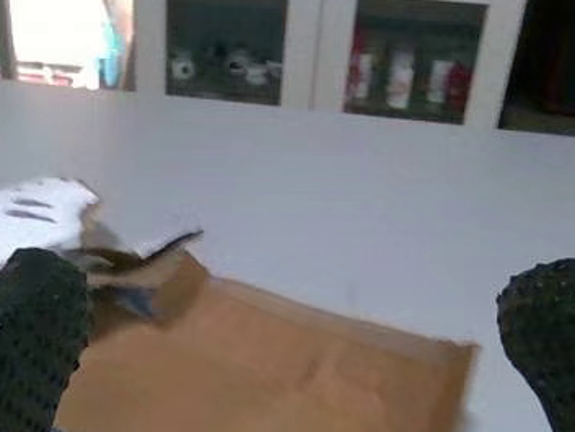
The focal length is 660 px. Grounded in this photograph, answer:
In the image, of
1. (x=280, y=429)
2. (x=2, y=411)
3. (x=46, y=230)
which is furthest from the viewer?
(x=46, y=230)

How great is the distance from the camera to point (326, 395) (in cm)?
31.0

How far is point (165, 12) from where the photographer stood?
3.803 ft

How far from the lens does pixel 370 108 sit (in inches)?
48.01

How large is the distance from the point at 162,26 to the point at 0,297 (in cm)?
115.8

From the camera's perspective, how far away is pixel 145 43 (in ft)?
3.876

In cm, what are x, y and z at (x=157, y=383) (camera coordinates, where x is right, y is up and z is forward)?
(-6.2, -7.9, 30.3)

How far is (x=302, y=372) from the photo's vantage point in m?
0.322

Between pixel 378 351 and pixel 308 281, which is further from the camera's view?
pixel 308 281

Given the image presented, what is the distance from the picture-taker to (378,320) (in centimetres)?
38.4

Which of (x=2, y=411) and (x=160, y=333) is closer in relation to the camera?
(x=2, y=411)

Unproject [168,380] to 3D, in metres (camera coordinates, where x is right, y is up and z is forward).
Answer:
(-0.057, -0.078, 0.307)

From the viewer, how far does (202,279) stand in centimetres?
38.1

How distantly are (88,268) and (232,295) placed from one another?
0.268 feet

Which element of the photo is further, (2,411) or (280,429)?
(280,429)

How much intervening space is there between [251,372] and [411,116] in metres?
0.963

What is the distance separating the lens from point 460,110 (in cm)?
120.2

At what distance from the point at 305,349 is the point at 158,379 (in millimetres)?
75

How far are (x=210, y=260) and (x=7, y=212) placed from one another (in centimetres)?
13.2

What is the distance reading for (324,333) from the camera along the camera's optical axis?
1.109 feet

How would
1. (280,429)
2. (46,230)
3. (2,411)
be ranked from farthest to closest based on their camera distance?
(46,230) → (280,429) → (2,411)

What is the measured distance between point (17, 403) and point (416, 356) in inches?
9.95

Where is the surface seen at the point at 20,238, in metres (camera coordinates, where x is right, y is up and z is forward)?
(-0.159, -0.014, 0.378)
